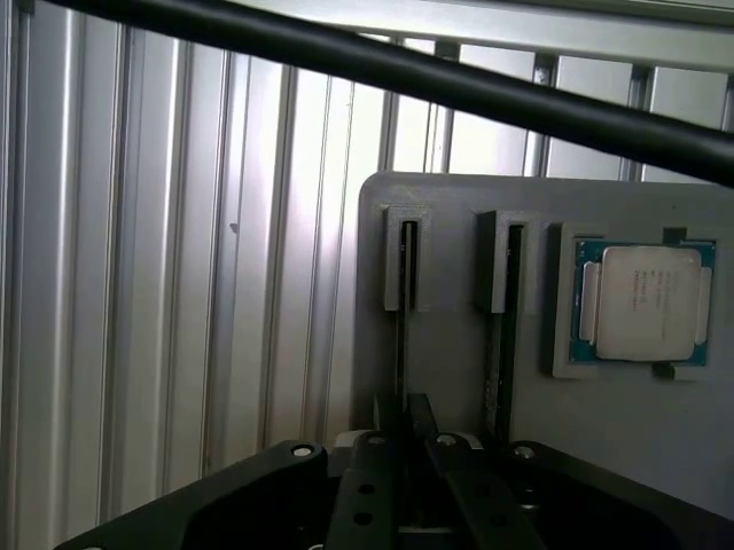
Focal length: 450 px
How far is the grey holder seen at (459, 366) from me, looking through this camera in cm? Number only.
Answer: 17.7
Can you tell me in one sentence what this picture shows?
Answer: A black gripper reaches over a grey holder with narrow slots and a computer processor, set on a ridged metal surface.
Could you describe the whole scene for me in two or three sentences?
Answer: A grey plate with raised slots and a square nest holding a processor rests on a shiny, ridged metal surface. A black gripper comes in from the bottom, with its fingers near the left slot. A thick black cable runs diagonally across the top of the view.
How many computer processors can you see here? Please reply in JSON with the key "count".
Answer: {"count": 1}
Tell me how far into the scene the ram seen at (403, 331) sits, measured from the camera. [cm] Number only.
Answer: 16.4
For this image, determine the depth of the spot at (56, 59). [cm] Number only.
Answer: 17.0
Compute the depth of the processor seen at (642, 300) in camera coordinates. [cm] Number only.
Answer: 16.3
